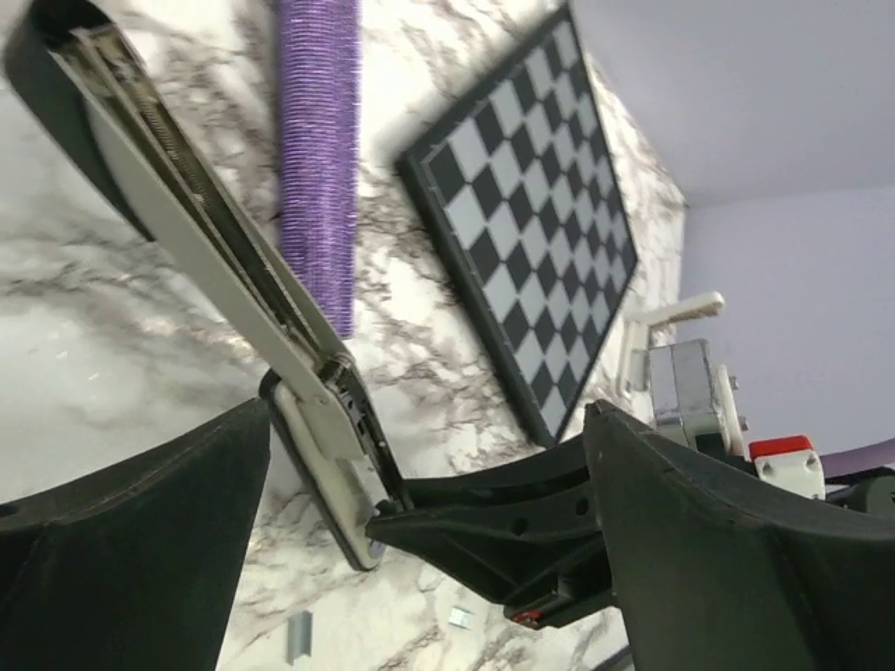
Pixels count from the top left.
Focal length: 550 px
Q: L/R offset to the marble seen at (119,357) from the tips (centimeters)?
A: 13.9 to the left
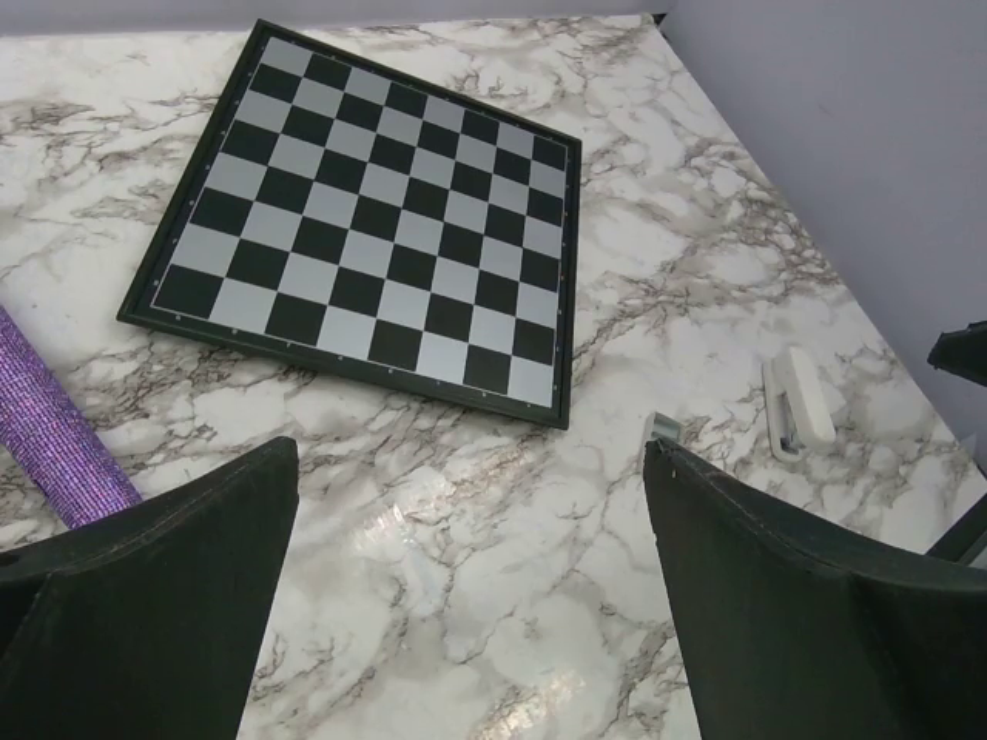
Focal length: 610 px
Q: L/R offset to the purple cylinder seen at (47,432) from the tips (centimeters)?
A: 24.1 to the left
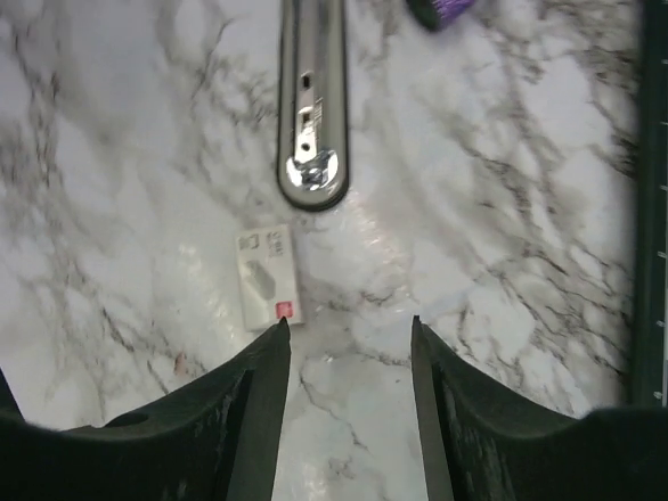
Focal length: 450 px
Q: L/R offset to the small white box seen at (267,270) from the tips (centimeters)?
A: 4.9 to the left
